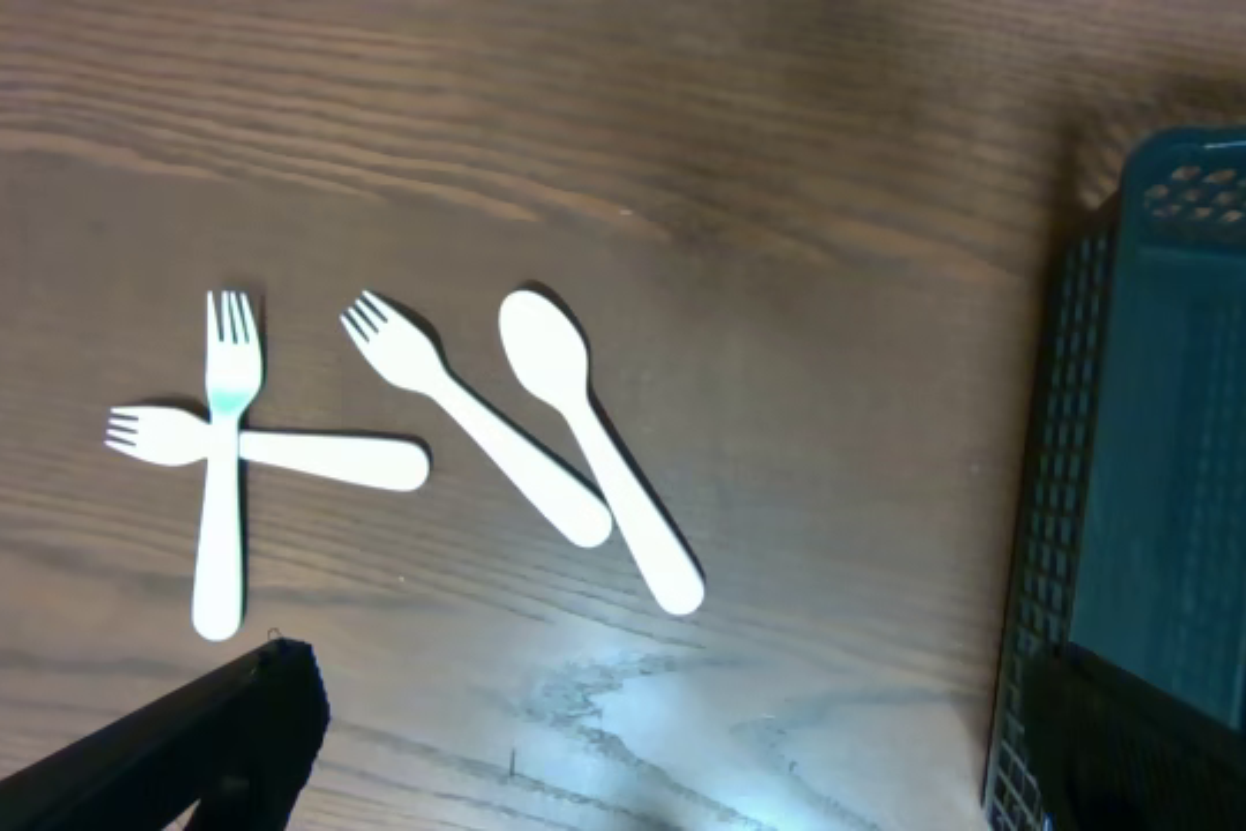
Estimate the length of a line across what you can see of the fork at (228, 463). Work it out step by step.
Physical size ~ 16.3 cm
Edges: (219, 640), (237, 295)
Apparent size = sqrt((237 - 219)**2 + (640 - 295)**2) = 345 px
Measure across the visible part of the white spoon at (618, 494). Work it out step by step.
Physical size ~ 16.3 cm
Edges: (517, 291), (679, 615)
Apparent size = sqrt((679 - 517)**2 + (615 - 291)**2) = 362 px
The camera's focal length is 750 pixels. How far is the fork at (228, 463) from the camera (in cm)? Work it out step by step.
Distance = focal length * physical size / apparent size = 750 * 16.3 / 345 = 35.4 cm
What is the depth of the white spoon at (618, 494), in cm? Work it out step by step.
Distance = focal length * physical size / apparent size = 750 * 16.3 / 362 = 33.8 cm
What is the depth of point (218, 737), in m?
0.077
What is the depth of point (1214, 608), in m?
0.321
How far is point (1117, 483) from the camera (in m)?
0.323
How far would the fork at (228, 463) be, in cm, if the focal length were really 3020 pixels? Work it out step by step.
Distance = focal length * physical size / apparent size = 3020 * 16.3 / 345 = 142.7 cm
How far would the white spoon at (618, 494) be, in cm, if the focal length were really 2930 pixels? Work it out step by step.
Distance = focal length * physical size / apparent size = 2930 * 16.3 / 362 = 131.9 cm
